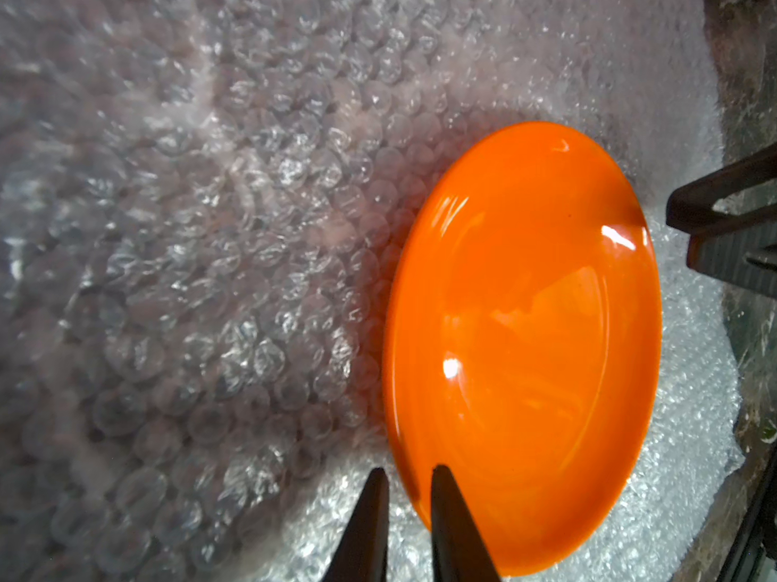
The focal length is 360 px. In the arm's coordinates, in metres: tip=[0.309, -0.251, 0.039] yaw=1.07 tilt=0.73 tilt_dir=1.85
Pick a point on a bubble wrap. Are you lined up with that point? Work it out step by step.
Bubble wrap: at (180, 146)
Going straight down, the gripper lands at: (398, 476)
Offset right in the image: about -0.051 m
Offset up in the image: about 0.081 m
Image right, in the arm's axes = (cos(yaw), sin(yaw)) = (cos(1.07), sin(1.07)) = (0.480, 0.877)
Image up, in the arm's axes = (-sin(yaw), cos(yaw)) = (-0.877, 0.480)
Move = offset right * image right + offset up * image up = -0.051 * (0.480, 0.877) + 0.081 * (-0.877, 0.480) = (-0.096, -0.006) m
Goal = tip + move = (0.309, -0.251) + (-0.096, -0.006) = (0.213, -0.257) m
Length of the move = sqrt((-0.096)^2 + (-0.006)^2) = 0.096 m
Lined up (within 0.02 m)? 0.096 >= 0.02, so no
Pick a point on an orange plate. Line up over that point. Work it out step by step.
Orange plate: at (524, 330)
Going straight down, the gripper lands at: (398, 476)
Offset right in the image: about 0.061 m
Offset up in the image: about 0.034 m
Image right, in the arm's axes = (cos(yaw), sin(yaw)) = (cos(1.07), sin(1.07)) = (0.480, 0.877)
Image up, in the arm's axes = (-sin(yaw), cos(yaw)) = (-0.877, 0.480)
Move = offset right * image right + offset up * image up = 0.061 * (0.480, 0.877) + 0.034 * (-0.877, 0.480) = (-0.001, 0.070) m
Goal = tip + move = (0.309, -0.251) + (-0.001, 0.070) = (0.308, -0.181) m
Length of the move = sqrt((-0.001)^2 + 0.070^2) = 0.070 m
Already lined up (within 0.02 m)? 0.070 >= 0.02, so no
